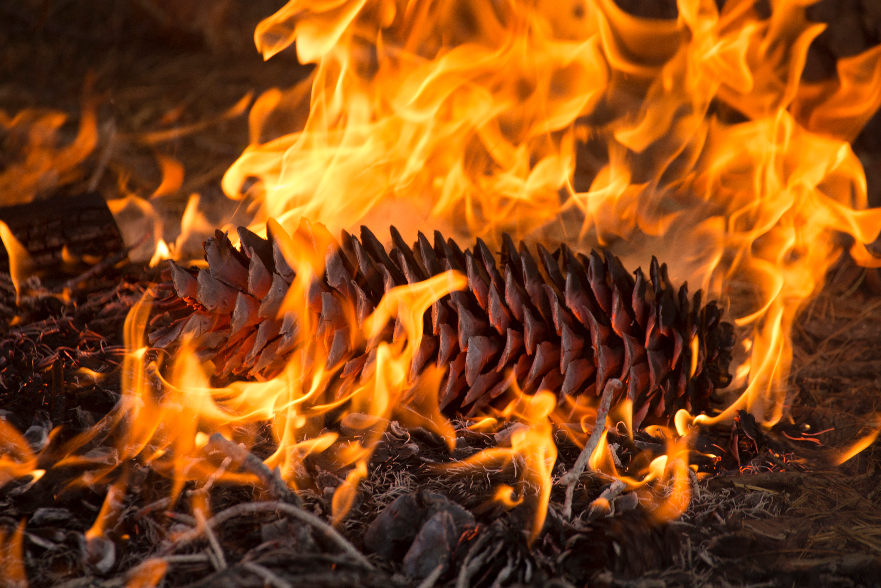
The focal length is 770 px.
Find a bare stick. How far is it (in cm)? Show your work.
Pixel: (295, 515)
Edges: (214, 515), (373, 566)
Apparent size = √((373 - 214)² + (566 - 515)²) = 167 px
Actual size ≈ 7.6 cm
Distance from the camera = focal length · actual size / apparent size = 770 · 7.6 / 167 = 35.0 cm
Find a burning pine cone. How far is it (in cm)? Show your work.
Pixel: (462, 325)
Edges: (162, 286), (730, 343)
Apparent size = √((730 - 162)² + (343 - 286)²) = 571 px
Actual size ≈ 34.7 cm
Distance from the camera = focal length · actual size / apparent size = 770 · 34.7 / 571 = 46.8 cm
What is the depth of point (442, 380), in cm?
47.0
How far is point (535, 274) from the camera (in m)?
0.49
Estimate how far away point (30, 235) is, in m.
0.55
